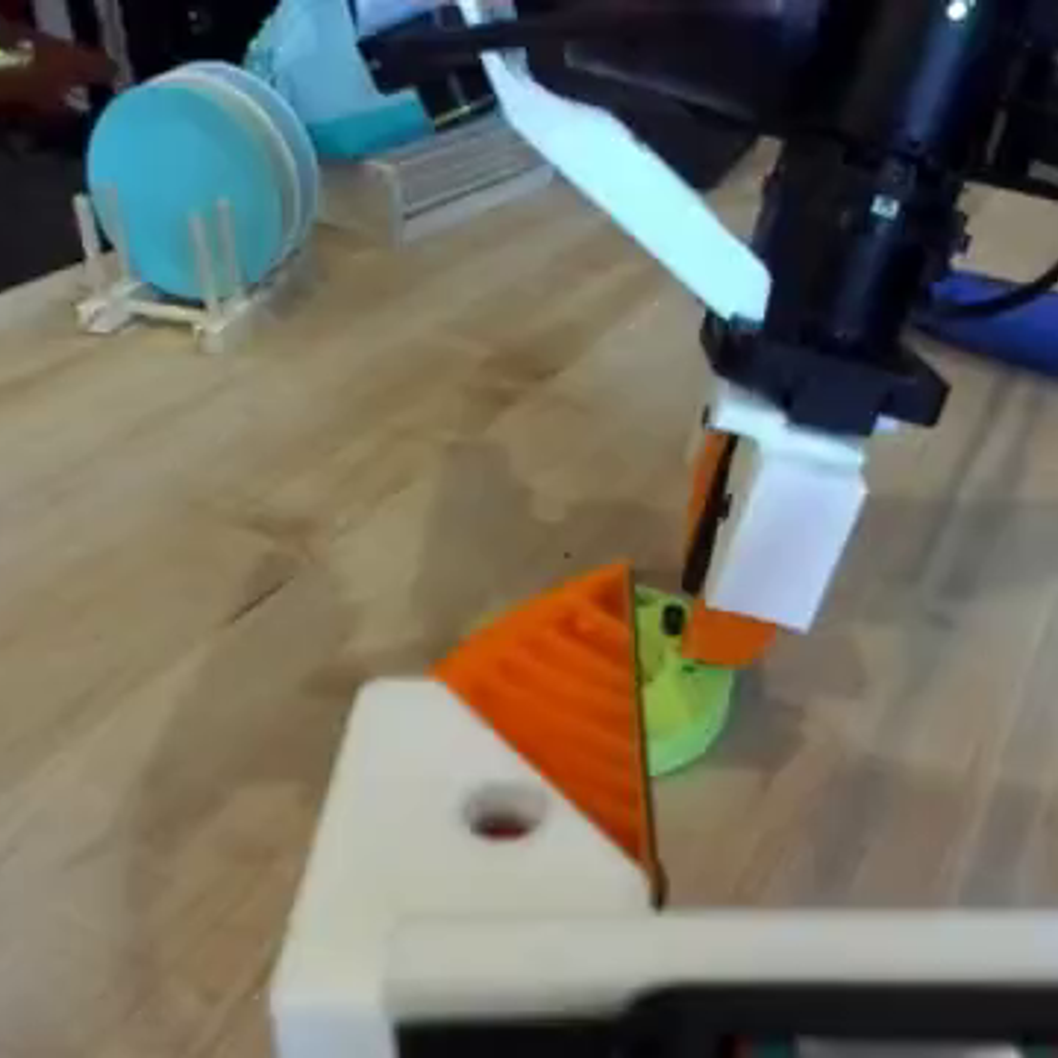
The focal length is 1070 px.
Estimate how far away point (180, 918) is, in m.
0.313
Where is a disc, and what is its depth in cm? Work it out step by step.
Location: (677, 700)
Edges: (681, 595), (692, 762)
Size in pixels = √((692 − 681)² + (762 − 595)²) = 167 px
True size ≈ 6.1 cm
Depth = focal length × true size ÷ size in pixels = 1070 × 6.1 ÷ 167 = 39.1 cm
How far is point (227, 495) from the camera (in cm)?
48.3
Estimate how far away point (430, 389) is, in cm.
57.2
